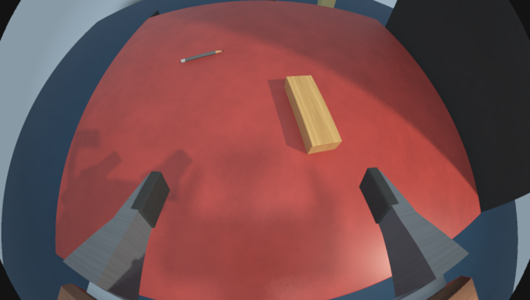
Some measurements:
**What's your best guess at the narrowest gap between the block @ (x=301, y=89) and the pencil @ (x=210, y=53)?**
153 millimeters

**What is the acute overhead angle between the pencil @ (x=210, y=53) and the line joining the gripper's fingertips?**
16°

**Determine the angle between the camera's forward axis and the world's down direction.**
25°

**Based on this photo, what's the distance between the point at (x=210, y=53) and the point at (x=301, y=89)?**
199 millimeters

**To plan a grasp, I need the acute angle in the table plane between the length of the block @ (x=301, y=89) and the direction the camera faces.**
16°

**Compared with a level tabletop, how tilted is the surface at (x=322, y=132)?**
0°

